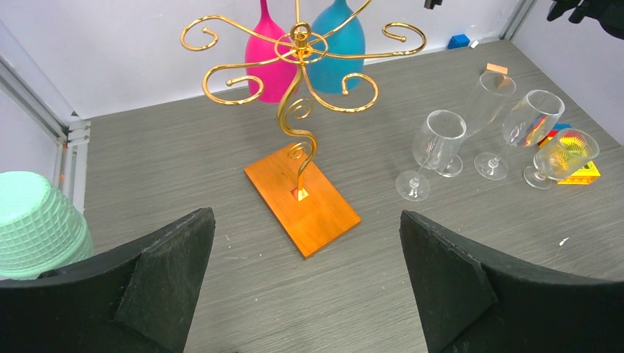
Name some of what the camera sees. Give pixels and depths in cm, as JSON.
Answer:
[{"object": "worktop", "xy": [184, 184], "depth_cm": 61.1}]

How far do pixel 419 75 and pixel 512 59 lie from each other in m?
0.279

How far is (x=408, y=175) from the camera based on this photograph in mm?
633

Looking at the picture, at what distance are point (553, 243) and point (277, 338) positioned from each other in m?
0.507

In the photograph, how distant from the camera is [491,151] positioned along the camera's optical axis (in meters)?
0.673

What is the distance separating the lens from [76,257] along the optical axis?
175 mm

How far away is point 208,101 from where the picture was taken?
2.406ft

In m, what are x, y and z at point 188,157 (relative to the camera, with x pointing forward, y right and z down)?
(0.647, -0.252, -0.041)

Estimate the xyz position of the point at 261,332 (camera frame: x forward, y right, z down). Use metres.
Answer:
(0.475, -0.076, 0.232)

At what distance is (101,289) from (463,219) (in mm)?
612

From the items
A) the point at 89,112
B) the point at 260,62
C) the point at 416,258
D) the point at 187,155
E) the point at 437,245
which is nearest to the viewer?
the point at 437,245

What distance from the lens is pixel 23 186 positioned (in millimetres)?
153

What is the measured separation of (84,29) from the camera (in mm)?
568

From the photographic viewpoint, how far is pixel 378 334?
0.477 meters

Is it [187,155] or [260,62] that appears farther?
[187,155]

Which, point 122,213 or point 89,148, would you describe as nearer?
point 122,213

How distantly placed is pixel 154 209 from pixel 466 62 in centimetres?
82.8

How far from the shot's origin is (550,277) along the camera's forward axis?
0.227 ft
